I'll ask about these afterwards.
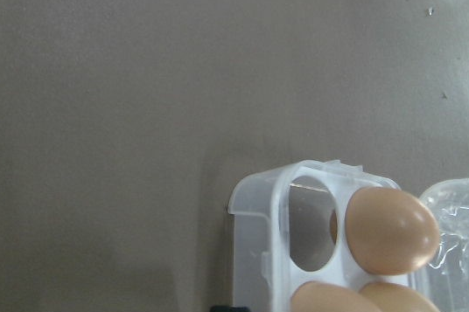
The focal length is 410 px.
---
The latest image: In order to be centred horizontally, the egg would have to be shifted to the left.
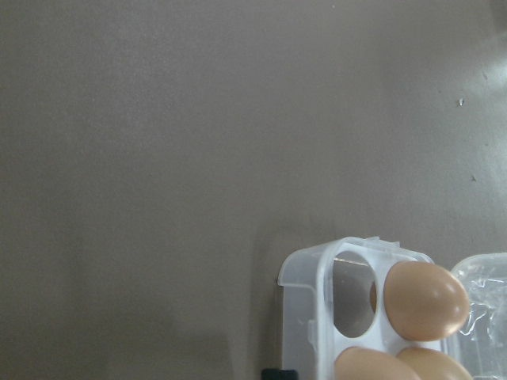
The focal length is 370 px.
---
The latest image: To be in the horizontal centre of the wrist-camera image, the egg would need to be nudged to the left.
